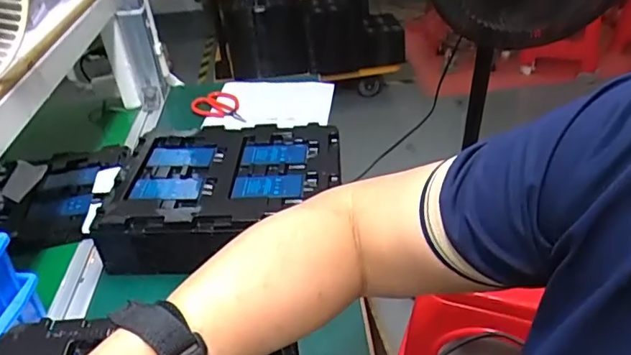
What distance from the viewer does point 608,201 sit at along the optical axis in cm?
23.3

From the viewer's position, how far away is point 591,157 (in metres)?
0.24

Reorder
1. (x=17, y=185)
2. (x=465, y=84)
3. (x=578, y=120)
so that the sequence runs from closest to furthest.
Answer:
(x=578, y=120)
(x=17, y=185)
(x=465, y=84)

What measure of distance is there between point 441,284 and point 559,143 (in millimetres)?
148

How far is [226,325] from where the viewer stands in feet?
1.03

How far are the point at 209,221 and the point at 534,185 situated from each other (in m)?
0.38

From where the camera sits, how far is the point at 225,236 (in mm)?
569

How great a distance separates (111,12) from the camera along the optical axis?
83.5cm

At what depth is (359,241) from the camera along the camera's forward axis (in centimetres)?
37.1

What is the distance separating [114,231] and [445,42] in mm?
2518

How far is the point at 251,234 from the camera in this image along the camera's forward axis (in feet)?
1.20

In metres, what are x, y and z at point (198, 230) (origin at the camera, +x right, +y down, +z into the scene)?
(-0.128, 0.058, 0.567)

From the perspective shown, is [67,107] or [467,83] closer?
[67,107]

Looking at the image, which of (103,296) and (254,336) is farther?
(103,296)

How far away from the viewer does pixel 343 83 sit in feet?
7.63

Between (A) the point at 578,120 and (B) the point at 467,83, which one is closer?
(A) the point at 578,120

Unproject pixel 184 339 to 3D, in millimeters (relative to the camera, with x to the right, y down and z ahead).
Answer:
(-74, 92, 294)

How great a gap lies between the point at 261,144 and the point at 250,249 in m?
0.36

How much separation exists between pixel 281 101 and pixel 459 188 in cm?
79.5

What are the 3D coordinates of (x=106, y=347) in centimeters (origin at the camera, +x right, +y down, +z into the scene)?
(-11.4, 9.3, 28.3)

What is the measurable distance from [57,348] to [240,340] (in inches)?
6.04

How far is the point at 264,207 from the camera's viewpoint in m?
0.57

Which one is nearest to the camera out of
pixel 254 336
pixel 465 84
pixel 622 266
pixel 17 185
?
pixel 622 266
